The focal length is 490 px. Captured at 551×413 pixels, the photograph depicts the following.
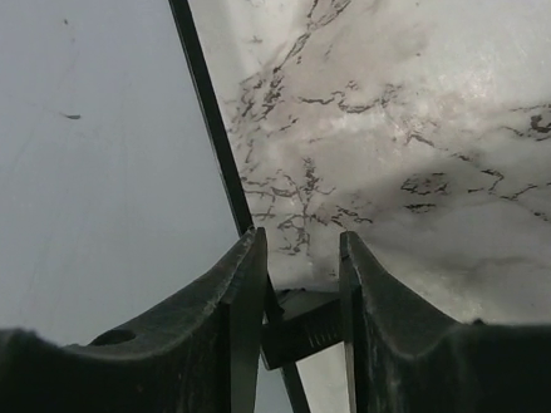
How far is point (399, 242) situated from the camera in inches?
5.71

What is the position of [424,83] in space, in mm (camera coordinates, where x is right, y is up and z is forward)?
(39, 32, 125)

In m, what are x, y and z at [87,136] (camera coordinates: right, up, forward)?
(-0.053, 0.020, 0.143)

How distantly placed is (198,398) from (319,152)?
96 mm

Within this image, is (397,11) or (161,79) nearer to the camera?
(397,11)

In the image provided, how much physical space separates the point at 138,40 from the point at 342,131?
0.221 ft

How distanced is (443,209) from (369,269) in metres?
0.035

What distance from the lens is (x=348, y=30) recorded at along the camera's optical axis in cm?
13.5

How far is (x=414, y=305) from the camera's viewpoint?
3.55 inches

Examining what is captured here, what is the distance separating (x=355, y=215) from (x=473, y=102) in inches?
2.02

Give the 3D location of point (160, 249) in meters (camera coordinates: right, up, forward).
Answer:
(-0.036, -0.013, 0.158)

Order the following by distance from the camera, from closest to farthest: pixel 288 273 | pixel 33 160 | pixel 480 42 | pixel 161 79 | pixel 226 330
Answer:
pixel 226 330 < pixel 480 42 < pixel 33 160 < pixel 161 79 < pixel 288 273

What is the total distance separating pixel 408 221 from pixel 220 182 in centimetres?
6.6

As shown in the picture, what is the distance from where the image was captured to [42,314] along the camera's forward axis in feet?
0.458

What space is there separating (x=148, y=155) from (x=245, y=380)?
7.7 cm

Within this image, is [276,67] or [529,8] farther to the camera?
[276,67]

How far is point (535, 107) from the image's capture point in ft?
0.358

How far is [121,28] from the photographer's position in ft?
0.477

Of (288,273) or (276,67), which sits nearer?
(276,67)

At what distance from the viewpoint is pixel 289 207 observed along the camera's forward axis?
17.0 centimetres

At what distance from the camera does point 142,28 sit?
0.150m

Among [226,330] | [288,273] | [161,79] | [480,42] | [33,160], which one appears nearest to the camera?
[226,330]

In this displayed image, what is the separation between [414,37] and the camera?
4.84 inches
